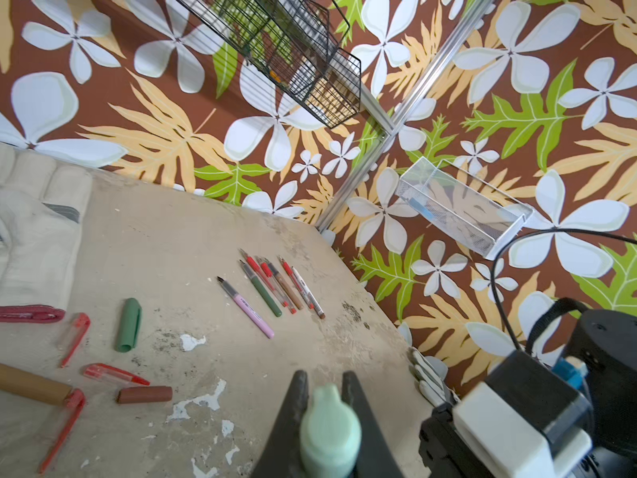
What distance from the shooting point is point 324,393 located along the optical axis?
70 millimetres

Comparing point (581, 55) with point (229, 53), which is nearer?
point (229, 53)

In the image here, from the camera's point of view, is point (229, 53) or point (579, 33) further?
point (579, 33)

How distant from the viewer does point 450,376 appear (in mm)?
693

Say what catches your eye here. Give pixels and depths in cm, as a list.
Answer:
- pale green pen cap [329, 430]: 5.7 cm
- pink pen [251, 312]: 40.6 cm
- dark green pen [263, 291]: 46.2 cm

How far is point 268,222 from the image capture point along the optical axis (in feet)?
2.309

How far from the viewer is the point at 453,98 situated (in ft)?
2.496

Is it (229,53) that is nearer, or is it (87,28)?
(87,28)

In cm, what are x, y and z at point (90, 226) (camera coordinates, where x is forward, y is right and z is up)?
(35.2, -29.5, 1.5)

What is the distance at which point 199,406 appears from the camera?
274mm

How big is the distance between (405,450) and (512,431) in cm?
37.3

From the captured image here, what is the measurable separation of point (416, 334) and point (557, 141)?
0.559 meters

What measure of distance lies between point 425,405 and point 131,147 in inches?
28.33

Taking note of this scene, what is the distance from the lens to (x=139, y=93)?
0.443 m

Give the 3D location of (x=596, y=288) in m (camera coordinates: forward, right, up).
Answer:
(0.540, 0.573, -0.094)

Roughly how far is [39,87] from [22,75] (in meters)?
0.018

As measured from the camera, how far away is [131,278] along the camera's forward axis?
33.3 centimetres

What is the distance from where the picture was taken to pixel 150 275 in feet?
1.154
